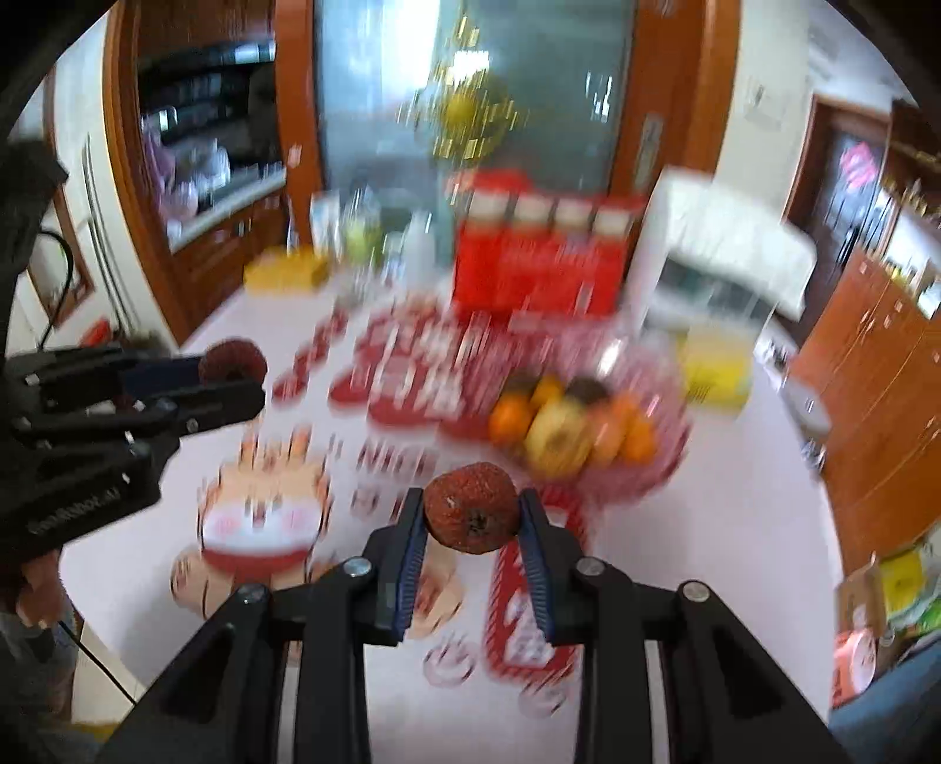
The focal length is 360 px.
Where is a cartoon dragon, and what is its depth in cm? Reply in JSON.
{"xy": [264, 518], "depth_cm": 32.9}
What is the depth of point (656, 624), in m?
0.063
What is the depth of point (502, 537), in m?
0.108
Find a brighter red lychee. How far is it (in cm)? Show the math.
Position in the image: (471, 515)
Edge pixels: (427, 523), (519, 497)
Size in pixels = sqrt((519 - 427)^2 + (523 - 497)^2) = 96 px
Physical size: about 3.0 cm
Depth = focal length * physical size / size in pixels = 360 * 3.0 / 96 = 11.2 cm
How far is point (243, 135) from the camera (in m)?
1.407
